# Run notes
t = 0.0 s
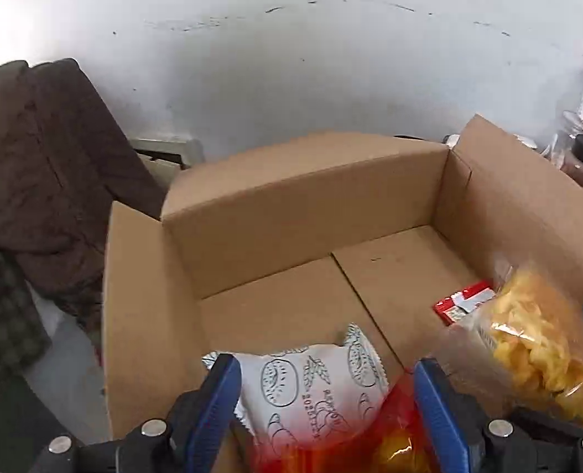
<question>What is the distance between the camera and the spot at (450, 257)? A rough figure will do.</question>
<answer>Roughly 275 millimetres</answer>
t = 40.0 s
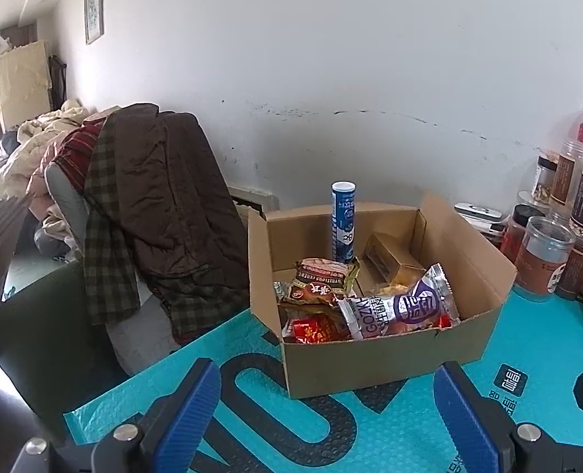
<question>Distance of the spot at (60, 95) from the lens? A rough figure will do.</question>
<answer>Roughly 2104 millimetres</answer>
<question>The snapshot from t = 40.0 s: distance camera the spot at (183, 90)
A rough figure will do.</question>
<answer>Roughly 1118 millimetres</answer>
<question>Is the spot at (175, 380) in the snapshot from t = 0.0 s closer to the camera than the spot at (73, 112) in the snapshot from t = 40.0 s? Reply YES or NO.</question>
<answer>YES</answer>
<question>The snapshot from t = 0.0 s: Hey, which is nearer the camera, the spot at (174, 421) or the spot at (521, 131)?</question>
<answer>The spot at (174, 421)</answer>
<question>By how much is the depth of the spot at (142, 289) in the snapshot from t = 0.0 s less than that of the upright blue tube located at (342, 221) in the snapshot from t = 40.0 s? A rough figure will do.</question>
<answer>275 millimetres</answer>
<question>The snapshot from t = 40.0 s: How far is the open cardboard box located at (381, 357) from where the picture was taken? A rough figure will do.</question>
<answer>Roughly 293 millimetres</answer>
